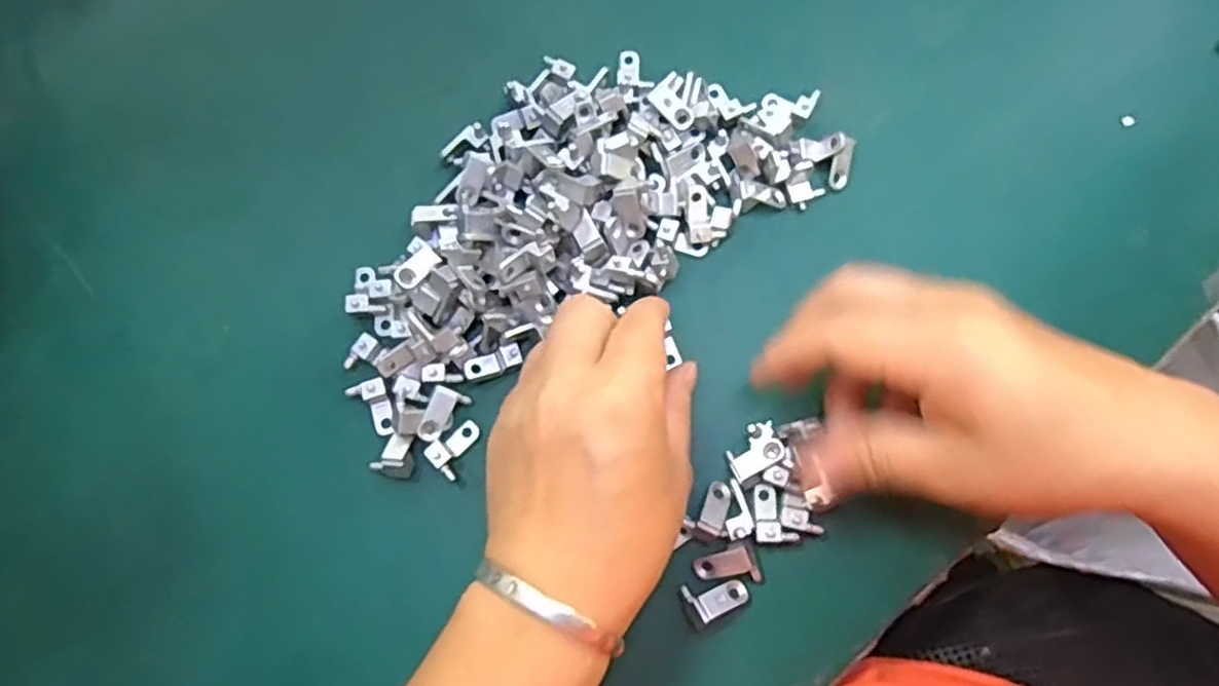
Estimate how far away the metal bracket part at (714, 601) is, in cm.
29.1
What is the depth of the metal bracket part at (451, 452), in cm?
31.0
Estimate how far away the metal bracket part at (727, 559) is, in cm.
29.3
